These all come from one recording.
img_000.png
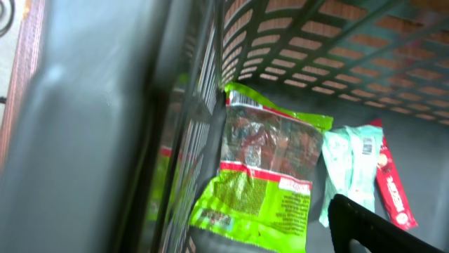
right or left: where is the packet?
Right

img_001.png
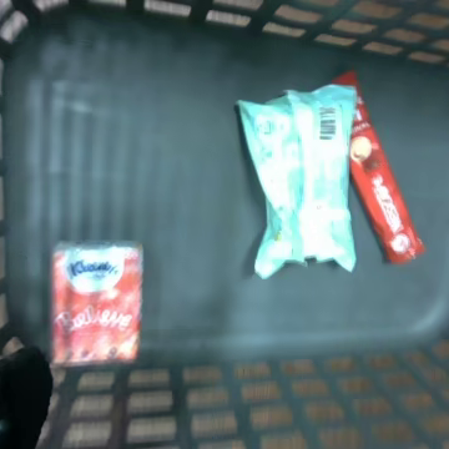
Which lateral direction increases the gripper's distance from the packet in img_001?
Right

